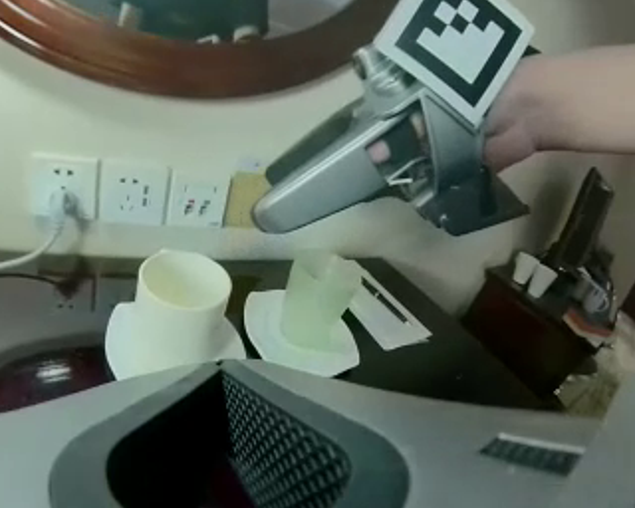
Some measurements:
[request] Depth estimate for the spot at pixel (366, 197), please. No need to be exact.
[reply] 171 millimeters
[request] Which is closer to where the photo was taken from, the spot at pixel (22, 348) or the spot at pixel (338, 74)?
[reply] the spot at pixel (22, 348)
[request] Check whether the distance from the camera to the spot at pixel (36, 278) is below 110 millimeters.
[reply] no
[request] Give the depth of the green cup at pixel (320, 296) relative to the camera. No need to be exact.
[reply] 316 millimeters
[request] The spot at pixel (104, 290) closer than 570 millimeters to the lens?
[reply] yes
